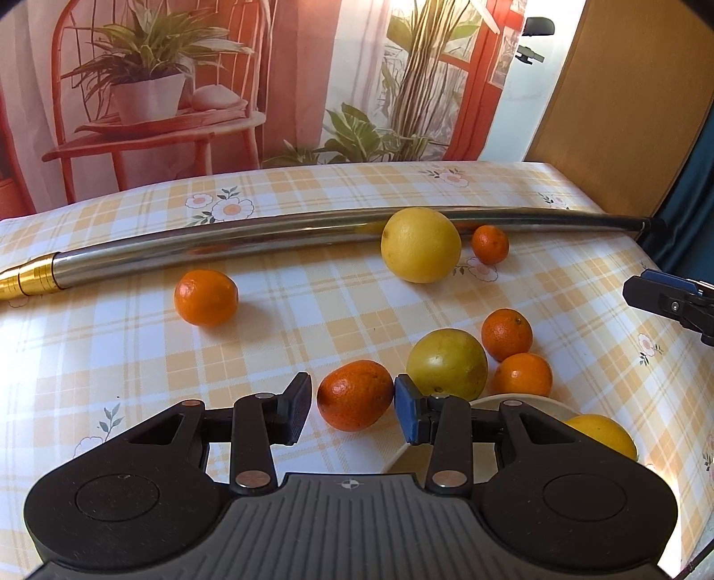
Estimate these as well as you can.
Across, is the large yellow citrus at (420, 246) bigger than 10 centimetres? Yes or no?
No
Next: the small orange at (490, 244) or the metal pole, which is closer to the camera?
metal pole
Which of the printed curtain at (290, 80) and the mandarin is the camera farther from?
printed curtain
